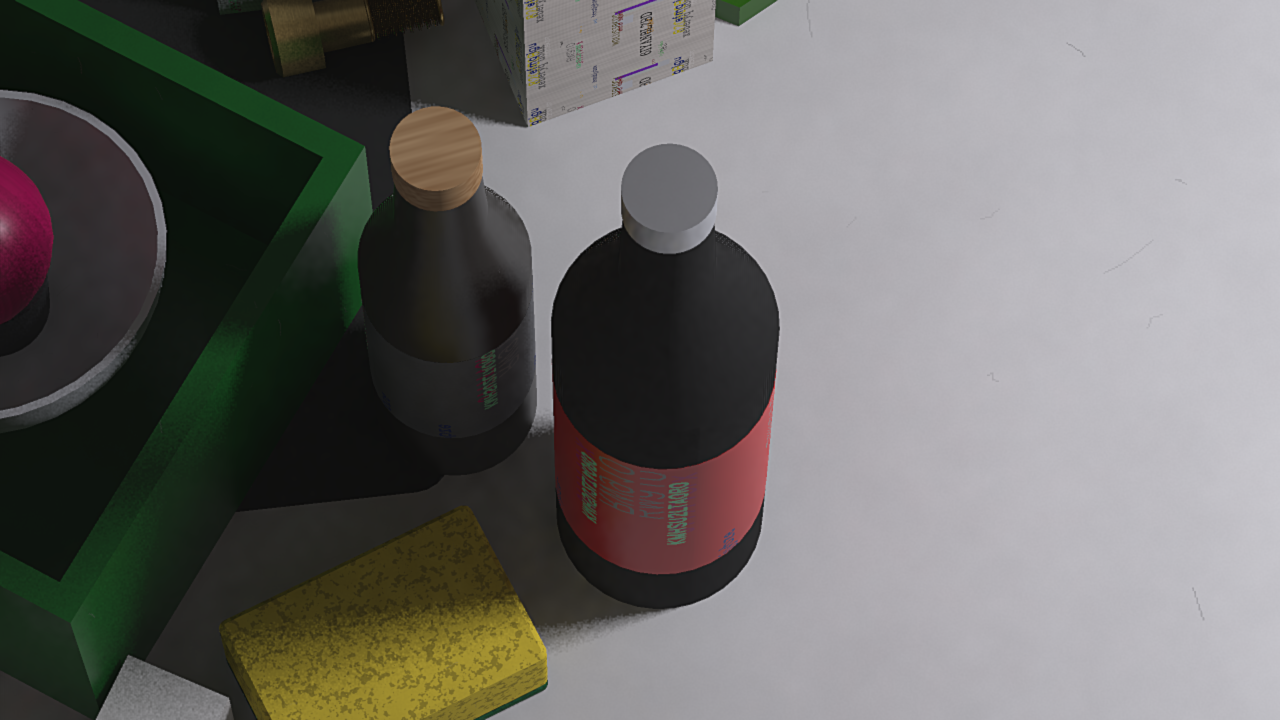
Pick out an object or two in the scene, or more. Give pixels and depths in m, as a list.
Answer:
- bottle (663, 392): 1.582 m

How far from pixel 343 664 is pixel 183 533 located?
0.073 metres

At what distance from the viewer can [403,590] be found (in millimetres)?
1729

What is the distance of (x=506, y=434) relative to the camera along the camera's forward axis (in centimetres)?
176.4

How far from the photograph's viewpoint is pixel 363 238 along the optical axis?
1.663 m

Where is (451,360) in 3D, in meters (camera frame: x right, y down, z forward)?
(-0.065, 0.000, 1.675)

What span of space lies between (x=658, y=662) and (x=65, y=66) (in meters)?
0.304

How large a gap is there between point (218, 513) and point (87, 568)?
0.387ft

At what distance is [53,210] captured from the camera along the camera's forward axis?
1764 millimetres

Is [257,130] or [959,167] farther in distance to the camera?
[959,167]

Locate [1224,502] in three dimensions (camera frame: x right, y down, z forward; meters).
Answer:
(0.215, 0.052, 1.785)

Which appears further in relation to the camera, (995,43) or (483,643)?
(995,43)

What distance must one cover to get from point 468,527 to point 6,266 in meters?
0.194

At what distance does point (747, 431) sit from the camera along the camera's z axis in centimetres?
163.0

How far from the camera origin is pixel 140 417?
178.8 cm

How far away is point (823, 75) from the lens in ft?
6.057

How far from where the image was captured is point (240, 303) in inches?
66.10
